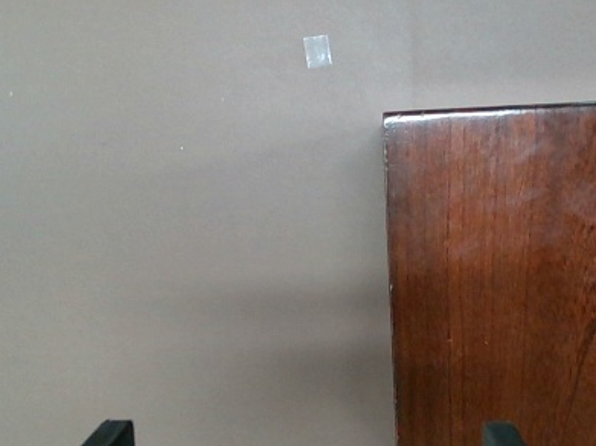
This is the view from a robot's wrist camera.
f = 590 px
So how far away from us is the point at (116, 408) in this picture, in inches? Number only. 25
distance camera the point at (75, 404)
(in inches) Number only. 26
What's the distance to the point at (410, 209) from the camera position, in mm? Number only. 376
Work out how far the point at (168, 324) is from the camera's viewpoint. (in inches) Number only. 25
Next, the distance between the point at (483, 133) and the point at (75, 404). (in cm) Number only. 52
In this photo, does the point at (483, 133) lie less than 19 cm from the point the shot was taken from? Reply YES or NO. NO
